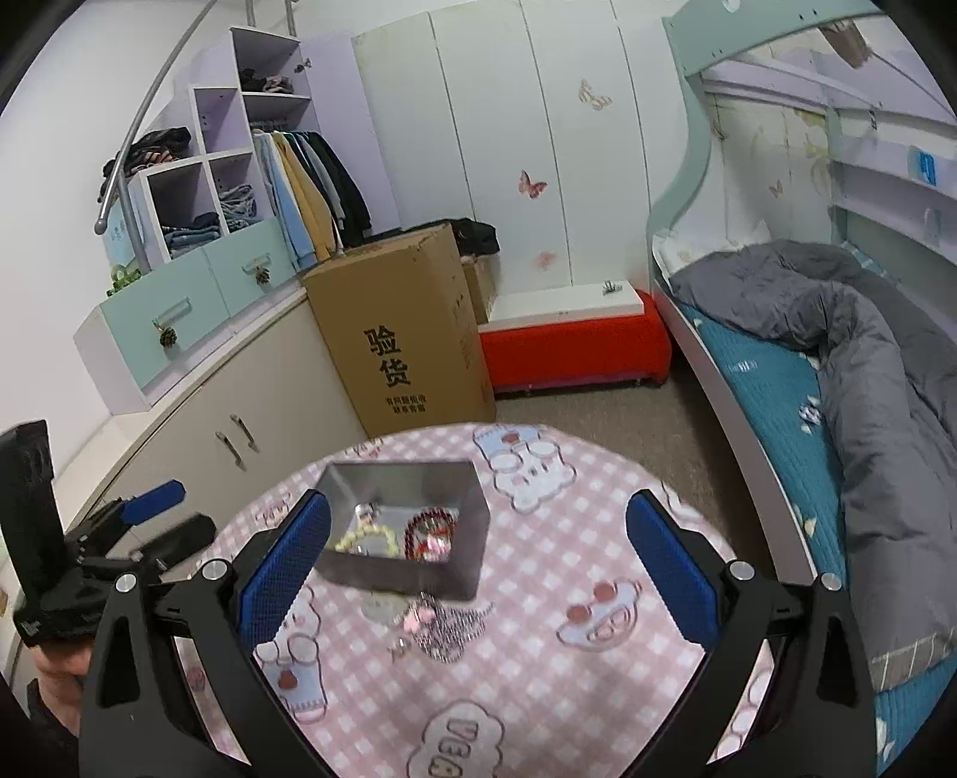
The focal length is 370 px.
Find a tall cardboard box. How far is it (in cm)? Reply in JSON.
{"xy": [407, 336], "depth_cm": 111.3}
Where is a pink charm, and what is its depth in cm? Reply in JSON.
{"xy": [413, 622], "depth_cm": 23.6}
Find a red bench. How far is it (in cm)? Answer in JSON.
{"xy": [575, 348], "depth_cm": 142.1}
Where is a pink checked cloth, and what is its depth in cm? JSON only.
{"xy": [539, 599], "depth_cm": 24.0}
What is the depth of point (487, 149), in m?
1.344
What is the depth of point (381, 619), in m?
0.246
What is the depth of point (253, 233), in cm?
96.4
